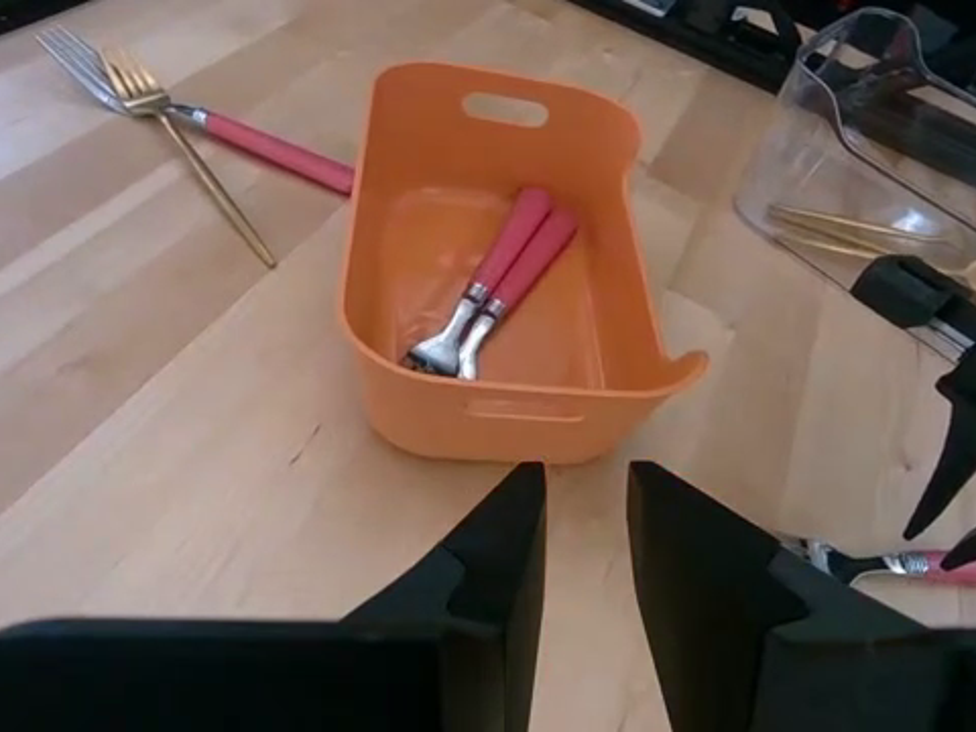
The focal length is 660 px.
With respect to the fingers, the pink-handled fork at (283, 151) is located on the left.
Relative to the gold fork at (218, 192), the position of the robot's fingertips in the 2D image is lower.
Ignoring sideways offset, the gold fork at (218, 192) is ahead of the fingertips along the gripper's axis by 10.8 inches.
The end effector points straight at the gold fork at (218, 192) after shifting 7.0 inches left and 1.0 inches up.
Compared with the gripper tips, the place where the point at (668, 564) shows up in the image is lower.
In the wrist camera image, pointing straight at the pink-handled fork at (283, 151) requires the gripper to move up.
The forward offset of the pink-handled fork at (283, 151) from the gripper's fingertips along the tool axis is 12.0 inches.
